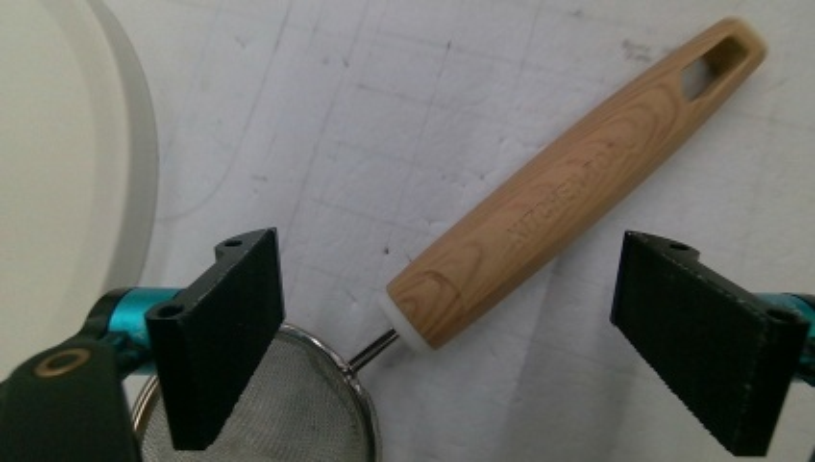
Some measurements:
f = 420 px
**How long is the pale wooden handle at its longest point?
(A) 18.3 centimeters
(B) 11.7 centimeters
(C) 44.8 centimeters
(D) 28.6 centimeters**
(B)

**Does a 1 centimeter opening suffice to grasp the pale wooden handle across its width?
(A) No
(B) Yes**
(A)

**depth from camera for the pale wooden handle
(A) 2.8 centimeters
(B) 6.7 centimeters
(C) 4.3 centimeters
(D) 10.4 centimeters**
(D)

